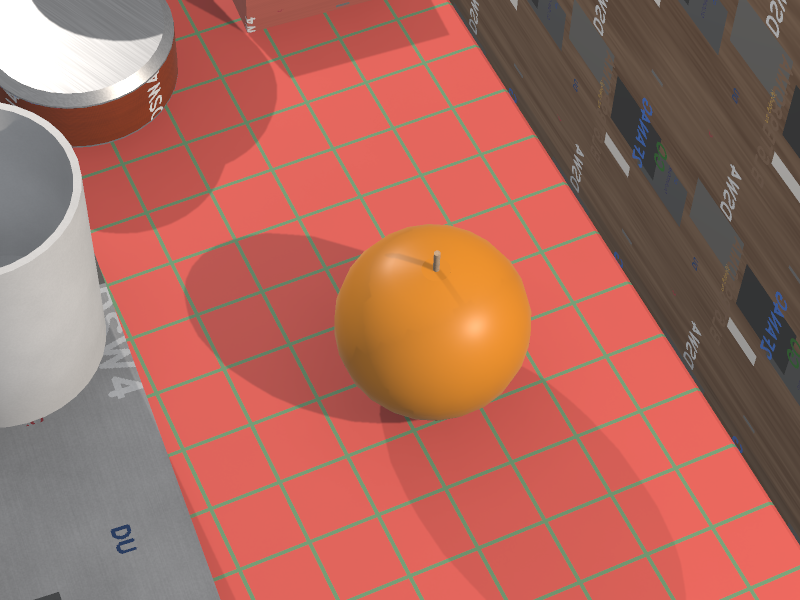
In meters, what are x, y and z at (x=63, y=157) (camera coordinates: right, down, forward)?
(-0.126, -0.054, 0.777)

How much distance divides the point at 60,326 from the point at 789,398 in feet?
1.961

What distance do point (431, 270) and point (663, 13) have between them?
503 millimetres

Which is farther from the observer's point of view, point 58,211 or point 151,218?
point 151,218

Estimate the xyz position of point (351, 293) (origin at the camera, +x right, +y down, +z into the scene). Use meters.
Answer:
(-0.019, -0.002, 0.790)

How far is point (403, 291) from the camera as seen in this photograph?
0.777 m

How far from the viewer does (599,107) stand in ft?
4.511

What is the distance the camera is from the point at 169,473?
2.643ft

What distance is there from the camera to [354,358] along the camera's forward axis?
2.592 feet

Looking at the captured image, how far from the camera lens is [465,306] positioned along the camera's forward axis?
775mm

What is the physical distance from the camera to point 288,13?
0.940m

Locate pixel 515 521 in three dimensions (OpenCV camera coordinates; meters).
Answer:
(0.045, 0.086, 0.800)

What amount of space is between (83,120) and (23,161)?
7.8cm

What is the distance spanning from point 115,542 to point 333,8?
0.288m

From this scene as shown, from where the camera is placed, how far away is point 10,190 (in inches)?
32.37

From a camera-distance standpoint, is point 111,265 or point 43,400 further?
point 111,265

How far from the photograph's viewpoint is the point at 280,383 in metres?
0.834

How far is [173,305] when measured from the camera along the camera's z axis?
854mm

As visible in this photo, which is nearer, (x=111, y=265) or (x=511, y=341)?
(x=511, y=341)

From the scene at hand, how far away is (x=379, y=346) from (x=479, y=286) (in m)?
0.044

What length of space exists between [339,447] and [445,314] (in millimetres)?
80
